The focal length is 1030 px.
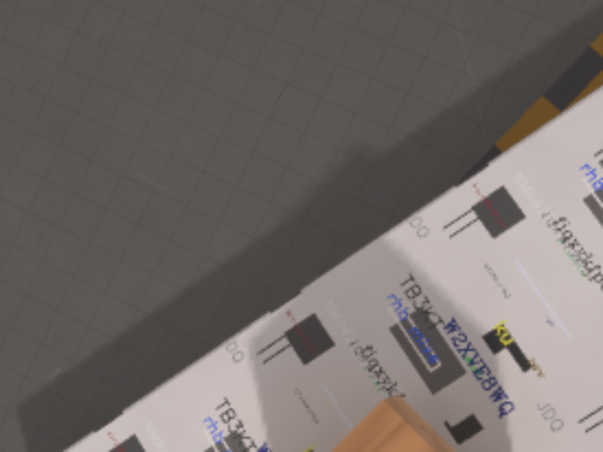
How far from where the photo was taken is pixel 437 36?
1.141ft

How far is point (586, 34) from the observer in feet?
1.114

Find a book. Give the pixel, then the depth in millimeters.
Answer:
(573, 407), 297 millimeters

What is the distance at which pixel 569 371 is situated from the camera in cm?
29.9

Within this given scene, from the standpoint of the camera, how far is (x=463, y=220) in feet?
1.015
